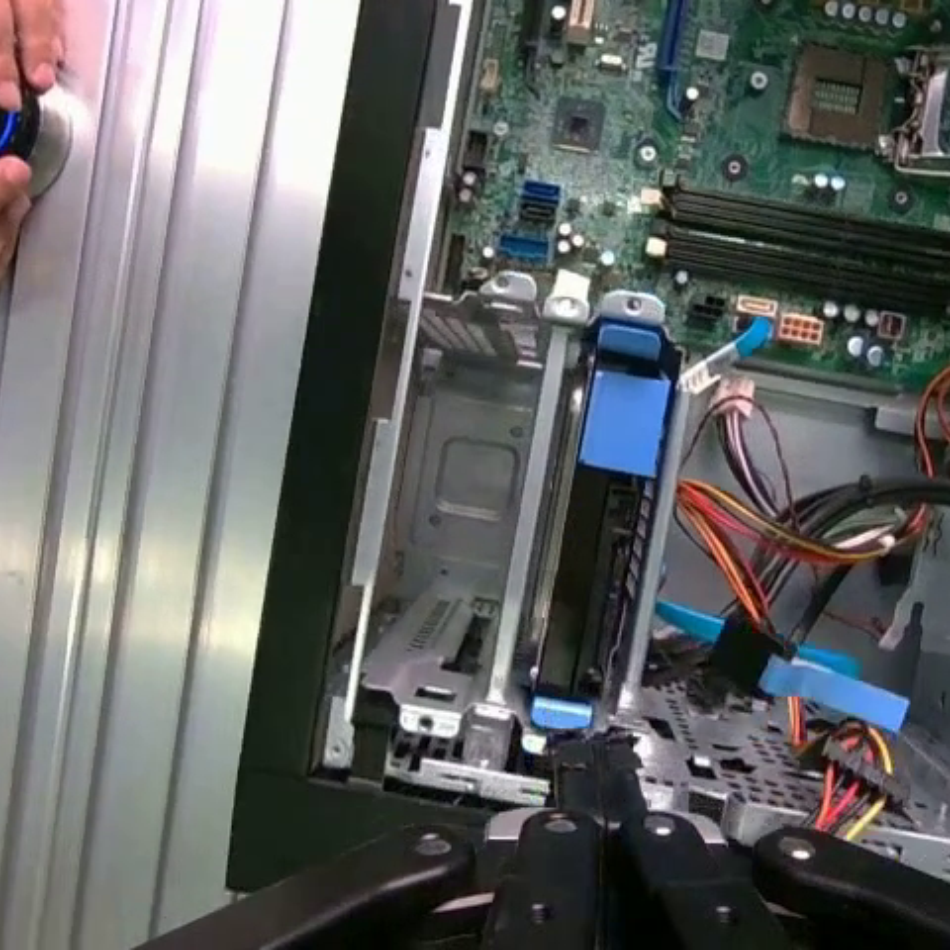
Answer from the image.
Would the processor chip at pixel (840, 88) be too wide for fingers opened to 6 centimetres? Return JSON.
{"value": false}
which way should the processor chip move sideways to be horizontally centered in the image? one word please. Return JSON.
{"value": "left"}
